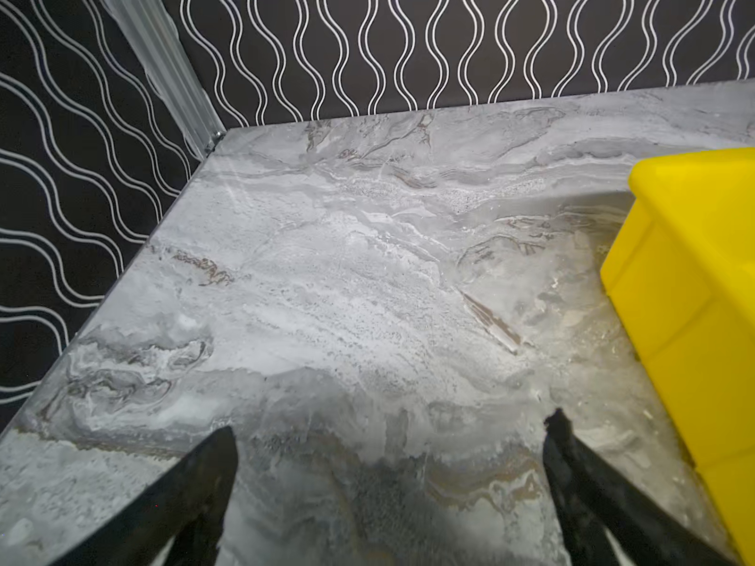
**From the wrist cam's point of view, where is the shallow yellow plastic bin at (727, 268) relative to the gripper's aim, horizontally and vertically?
[a] right 125 millimetres / down 35 millimetres
[b] left 125 millimetres / down 35 millimetres
[c] right 125 millimetres / up 35 millimetres
[d] left 125 millimetres / up 35 millimetres**
c

**how far is the shallow yellow plastic bin at (727, 268) in front of gripper along the direction its pointing
[a] 97 millimetres
[b] 212 millimetres
[c] 44 millimetres
[d] 464 millimetres**
c

